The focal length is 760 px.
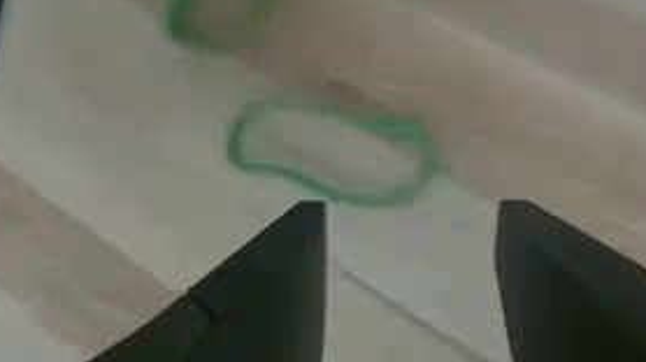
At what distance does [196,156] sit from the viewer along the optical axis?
0.278 m

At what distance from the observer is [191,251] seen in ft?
0.927

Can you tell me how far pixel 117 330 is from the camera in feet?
0.986

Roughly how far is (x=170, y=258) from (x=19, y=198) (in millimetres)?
79

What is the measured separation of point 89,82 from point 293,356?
24.3 cm

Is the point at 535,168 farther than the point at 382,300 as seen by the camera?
No

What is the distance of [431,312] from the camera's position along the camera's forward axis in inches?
9.65

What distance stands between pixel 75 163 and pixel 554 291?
25.2cm

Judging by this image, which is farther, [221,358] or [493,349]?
[493,349]

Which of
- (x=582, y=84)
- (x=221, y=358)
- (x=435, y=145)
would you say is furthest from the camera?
(x=435, y=145)

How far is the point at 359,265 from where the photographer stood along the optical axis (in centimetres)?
25.4

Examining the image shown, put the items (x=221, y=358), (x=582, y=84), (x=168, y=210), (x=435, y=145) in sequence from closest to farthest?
1. (x=221, y=358)
2. (x=582, y=84)
3. (x=435, y=145)
4. (x=168, y=210)

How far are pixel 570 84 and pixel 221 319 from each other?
0.175 metres

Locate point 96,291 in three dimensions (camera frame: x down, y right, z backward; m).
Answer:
(0.042, -0.088, -0.304)

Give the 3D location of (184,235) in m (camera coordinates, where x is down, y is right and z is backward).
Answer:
(0.019, -0.051, -0.284)

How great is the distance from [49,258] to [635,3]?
0.786 ft

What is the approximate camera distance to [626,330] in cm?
6.9

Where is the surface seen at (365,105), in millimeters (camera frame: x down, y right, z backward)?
(-25, 14, -248)

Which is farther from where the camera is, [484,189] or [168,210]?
[168,210]

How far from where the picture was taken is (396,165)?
0.806 ft

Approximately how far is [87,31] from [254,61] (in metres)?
0.078

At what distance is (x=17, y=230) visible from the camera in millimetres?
320

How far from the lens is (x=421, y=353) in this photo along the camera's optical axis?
0.247 metres
